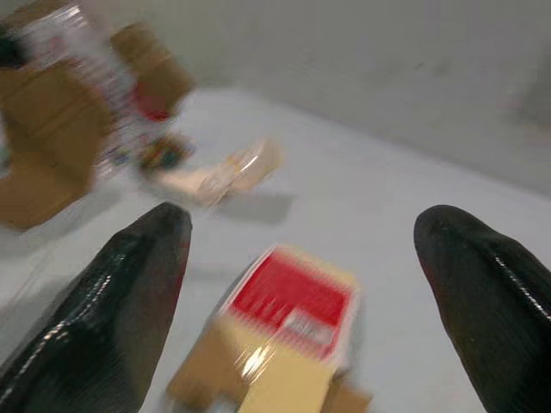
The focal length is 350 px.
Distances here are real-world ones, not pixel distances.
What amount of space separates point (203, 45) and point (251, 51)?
0.489 feet

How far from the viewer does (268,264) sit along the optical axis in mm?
290

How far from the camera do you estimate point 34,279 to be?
0.823ft

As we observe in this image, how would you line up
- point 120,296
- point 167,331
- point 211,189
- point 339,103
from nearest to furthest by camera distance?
point 120,296 < point 167,331 < point 211,189 < point 339,103

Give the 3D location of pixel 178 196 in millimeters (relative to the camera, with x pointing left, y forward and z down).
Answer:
(102, 379, -6)

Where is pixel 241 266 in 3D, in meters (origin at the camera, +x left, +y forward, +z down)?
(0.027, 0.311, 0.057)

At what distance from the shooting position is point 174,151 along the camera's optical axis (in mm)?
447

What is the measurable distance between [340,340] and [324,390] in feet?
0.128

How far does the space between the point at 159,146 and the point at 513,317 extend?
1.353ft

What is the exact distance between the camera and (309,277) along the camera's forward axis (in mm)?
292

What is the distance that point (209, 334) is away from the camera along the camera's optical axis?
0.223 meters

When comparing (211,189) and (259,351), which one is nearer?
(259,351)

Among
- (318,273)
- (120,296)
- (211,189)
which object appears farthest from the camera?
(211,189)

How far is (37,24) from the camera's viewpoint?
224mm

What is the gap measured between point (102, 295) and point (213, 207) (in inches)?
12.97

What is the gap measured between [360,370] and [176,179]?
0.950 ft

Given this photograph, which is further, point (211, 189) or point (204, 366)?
point (211, 189)

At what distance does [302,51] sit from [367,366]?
780 millimetres

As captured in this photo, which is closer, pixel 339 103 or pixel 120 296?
pixel 120 296

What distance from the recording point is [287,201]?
438 millimetres

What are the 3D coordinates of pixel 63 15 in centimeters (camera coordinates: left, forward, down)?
(14.0, 23.3, -12.5)

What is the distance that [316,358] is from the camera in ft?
0.739

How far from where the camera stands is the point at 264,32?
34.12 inches
